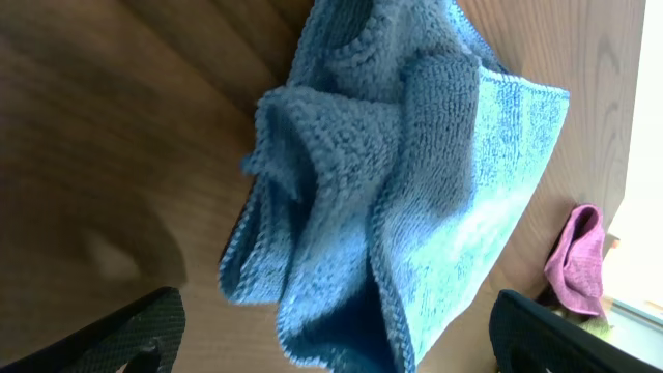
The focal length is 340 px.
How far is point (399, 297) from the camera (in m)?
0.112
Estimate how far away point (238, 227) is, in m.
0.109
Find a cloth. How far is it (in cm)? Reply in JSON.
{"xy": [397, 161], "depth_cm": 9.7}
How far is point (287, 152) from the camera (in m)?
0.091
